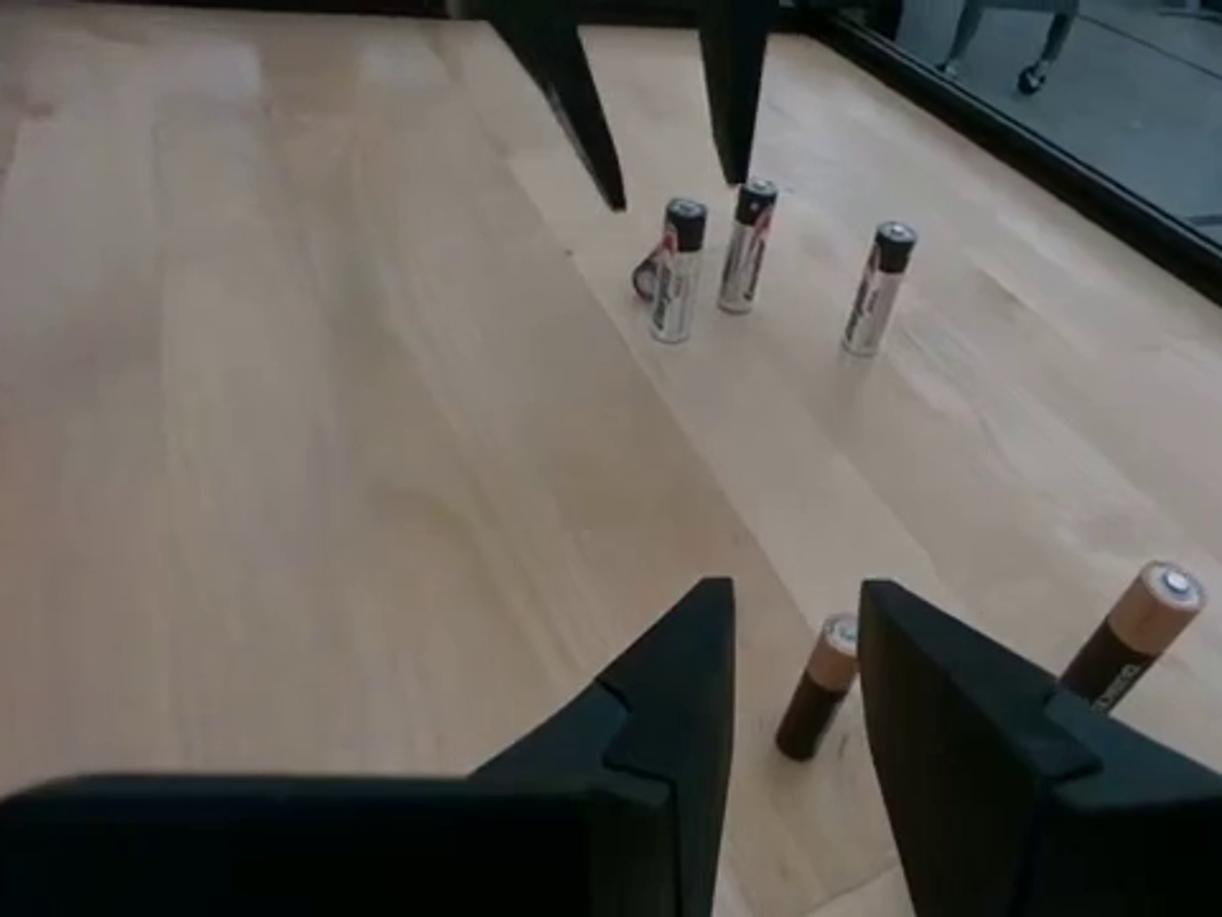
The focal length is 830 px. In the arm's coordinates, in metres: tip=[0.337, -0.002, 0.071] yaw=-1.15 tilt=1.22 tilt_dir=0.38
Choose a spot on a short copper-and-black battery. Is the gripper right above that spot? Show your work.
Short copper-and-black battery: pixel (813, 689)
Where the gripper would land: (733, 870)
Offset right in the picture ≈ 0.013 m
Offset up in the picture ≈ 0.025 m
Picture right, in the arm's axes = (cos(yaw), sin(yaw)) = (cos(-1.15), sin(-1.15)) = (0.408, -0.913)
Picture up, in the arm's axes = (-sin(yaw), cos(yaw)) = (0.913, 0.408)
Move = offset right * picture right + offset up * picture up = 0.013 * (0.408, -0.913) + 0.025 * (0.913, 0.408) = (0.028, -0.002) m
Goal = tip + move = (0.337, -0.002) + (0.028, -0.002) = (0.365, -0.004) m
Distance to move = sqrt(0.028^2 + (-0.002)^2) = 0.028 m
Lined up (within 0.02 m)? 0.028 >= 0.02, so no
